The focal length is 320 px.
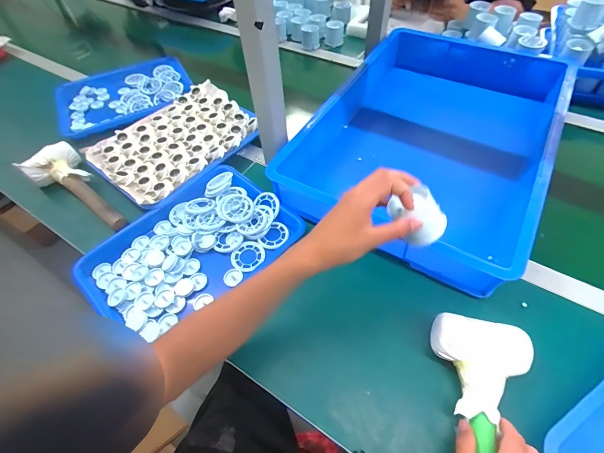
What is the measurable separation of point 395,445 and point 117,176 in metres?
0.65

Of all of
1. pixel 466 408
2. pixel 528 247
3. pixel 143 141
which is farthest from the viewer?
pixel 143 141

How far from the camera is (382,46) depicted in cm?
76.5

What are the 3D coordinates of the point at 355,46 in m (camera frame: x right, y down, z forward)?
(0.178, -0.596, 1.064)

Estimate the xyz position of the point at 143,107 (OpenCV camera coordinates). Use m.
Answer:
(-0.415, -0.312, 0.842)

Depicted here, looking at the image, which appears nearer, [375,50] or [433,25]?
[375,50]

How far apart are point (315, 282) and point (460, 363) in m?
0.24

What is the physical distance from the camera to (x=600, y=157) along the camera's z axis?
1184 millimetres

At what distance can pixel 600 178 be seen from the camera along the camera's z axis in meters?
1.21

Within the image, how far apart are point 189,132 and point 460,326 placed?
657mm

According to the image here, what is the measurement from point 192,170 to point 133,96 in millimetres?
377

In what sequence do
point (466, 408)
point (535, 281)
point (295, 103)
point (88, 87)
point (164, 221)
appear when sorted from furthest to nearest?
point (295, 103) > point (88, 87) > point (164, 221) > point (535, 281) > point (466, 408)

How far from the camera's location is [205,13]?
1.15 m

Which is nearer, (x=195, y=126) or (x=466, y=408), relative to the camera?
(x=466, y=408)

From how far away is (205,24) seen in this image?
1.17 meters

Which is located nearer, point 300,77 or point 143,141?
point 143,141

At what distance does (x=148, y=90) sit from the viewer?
2.899ft

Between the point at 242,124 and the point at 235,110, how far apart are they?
5.3 cm

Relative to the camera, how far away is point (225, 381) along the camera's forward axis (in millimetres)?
629

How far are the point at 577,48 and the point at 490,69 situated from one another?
16.9 centimetres

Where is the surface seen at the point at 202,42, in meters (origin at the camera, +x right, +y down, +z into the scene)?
(-0.374, -0.692, 1.212)

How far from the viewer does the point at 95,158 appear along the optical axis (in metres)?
0.70

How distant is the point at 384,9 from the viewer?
0.76m
